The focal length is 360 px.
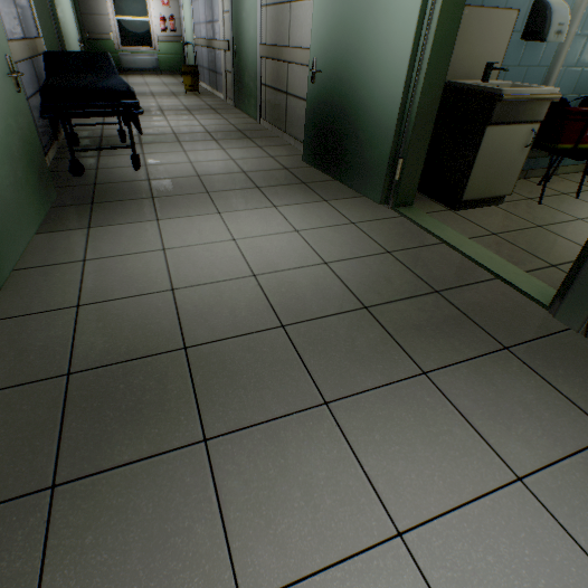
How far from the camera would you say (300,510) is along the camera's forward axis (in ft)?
3.85

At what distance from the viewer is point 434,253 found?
261 centimetres

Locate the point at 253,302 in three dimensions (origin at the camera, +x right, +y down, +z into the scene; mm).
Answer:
(-235, 44, 2020)

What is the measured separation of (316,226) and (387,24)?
1.59 m

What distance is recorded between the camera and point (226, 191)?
3369 mm

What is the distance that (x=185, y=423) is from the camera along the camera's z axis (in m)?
1.39

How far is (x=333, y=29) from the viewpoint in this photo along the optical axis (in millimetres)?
3161

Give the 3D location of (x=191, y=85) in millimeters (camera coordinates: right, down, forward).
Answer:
(-2463, -5006, 8264)

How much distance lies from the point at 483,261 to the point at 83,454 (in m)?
2.51

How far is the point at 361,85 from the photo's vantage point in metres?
3.03

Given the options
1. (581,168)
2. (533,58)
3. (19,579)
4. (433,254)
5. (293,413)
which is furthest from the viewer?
(581,168)

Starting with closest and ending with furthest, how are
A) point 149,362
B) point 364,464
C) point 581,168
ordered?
point 364,464
point 149,362
point 581,168

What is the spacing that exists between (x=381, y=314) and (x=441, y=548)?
1.09 meters

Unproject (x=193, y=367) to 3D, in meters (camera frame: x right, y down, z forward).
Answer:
(-0.46, 0.33, 1.61)

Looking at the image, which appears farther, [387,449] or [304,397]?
[304,397]

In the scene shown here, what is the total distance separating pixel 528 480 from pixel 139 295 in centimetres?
194

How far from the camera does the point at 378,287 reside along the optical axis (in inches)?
87.1

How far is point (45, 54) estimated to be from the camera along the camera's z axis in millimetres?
3968

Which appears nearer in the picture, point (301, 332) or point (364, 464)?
point (364, 464)

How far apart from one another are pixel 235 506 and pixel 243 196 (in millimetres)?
2683

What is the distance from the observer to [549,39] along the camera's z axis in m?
2.99

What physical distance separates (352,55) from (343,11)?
1.22ft

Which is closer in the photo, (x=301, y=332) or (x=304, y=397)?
(x=304, y=397)
